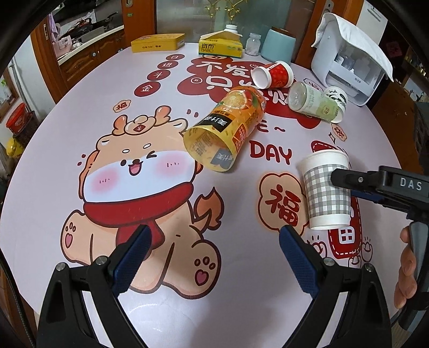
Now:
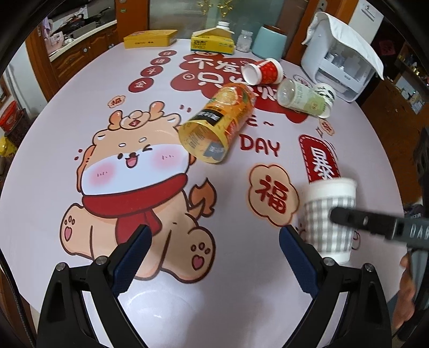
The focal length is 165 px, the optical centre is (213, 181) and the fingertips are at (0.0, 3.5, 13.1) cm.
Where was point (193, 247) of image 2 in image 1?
[196, 261]
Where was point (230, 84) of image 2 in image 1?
[239, 88]
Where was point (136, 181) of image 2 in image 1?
[139, 189]
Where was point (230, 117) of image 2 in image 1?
[238, 122]
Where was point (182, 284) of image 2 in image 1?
[184, 299]
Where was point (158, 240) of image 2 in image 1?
[160, 253]
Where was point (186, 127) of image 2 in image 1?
[192, 133]
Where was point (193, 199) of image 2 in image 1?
[198, 210]
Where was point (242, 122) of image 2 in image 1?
[252, 127]
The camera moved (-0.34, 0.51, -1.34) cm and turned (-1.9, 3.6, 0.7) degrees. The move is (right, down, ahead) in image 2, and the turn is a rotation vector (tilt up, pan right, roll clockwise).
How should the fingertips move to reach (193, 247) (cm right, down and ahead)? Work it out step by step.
Match in image 1: (196, 261)
Lens distortion: small
With the camera's turn undone = (196, 261) rotated by (1.9, -3.6, -0.7) degrees = (187, 255)
Parallax in y = 255 - 247 = 8 px, too small to triangulate
Depth ≈ 16.8 cm
Right of the camera ≈ -2.2 cm
Down from the camera ≈ 7.1 cm
From the fingertips = (right, down, depth) - fingertips = (-2.2, 7.1, 16.8) - (0.0, 3.5, 13.1) = (-2.2, 3.6, 3.7) cm
Between the fingers? no
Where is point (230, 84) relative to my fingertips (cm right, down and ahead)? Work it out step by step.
Match in image 1: (239, 88)
Lens distortion: too large to triangulate
Depth ≈ 21.5 cm
Right of the camera ≈ 2.6 cm
Down from the camera ≈ -14.5 cm
From the fingertips = (right, down, depth) - fingertips = (2.6, -14.5, 21.5) - (0.0, 3.5, 13.1) = (2.6, -18.0, 8.4) cm
Between the fingers? no
